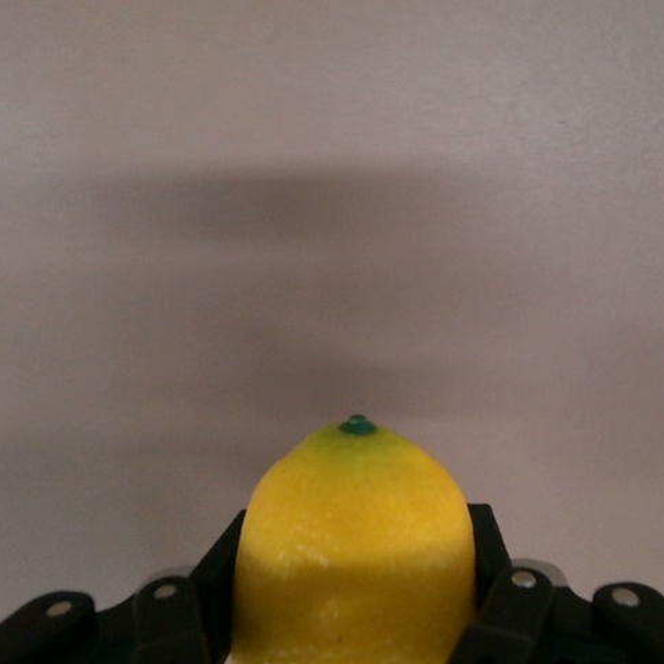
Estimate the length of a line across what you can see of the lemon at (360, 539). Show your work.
Real span ≈ 5.2 cm
Opposite edges: (240, 539), (472, 539)
Span in the image = 472 − 240 = 232 px
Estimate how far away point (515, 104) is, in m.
0.23
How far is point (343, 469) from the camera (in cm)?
11.6
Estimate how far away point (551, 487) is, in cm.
29.3
